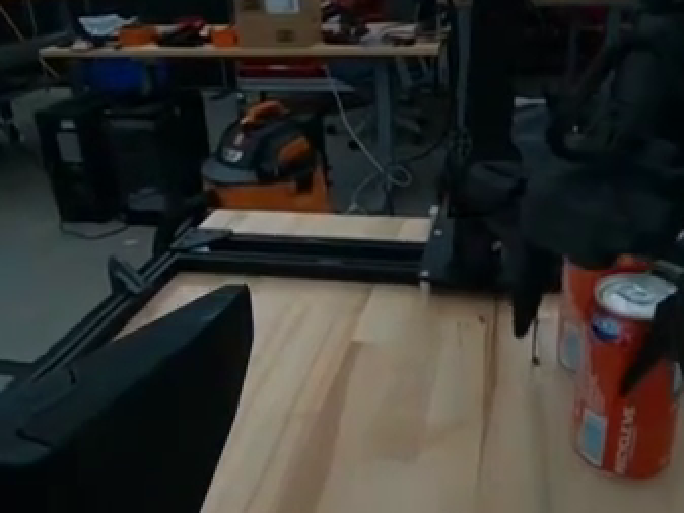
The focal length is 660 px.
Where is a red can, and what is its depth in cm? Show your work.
Location: (624, 424)
Edges: (625, 274), (625, 475)
Apparent size = 475 - 274 = 201 px
Physical size ≈ 13.7 cm
Distance from the camera = focal length · physical size / apparent size = 660 · 13.7 / 201 = 45.0 cm
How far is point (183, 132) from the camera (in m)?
3.14
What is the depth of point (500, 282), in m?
0.74
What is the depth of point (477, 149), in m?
0.66
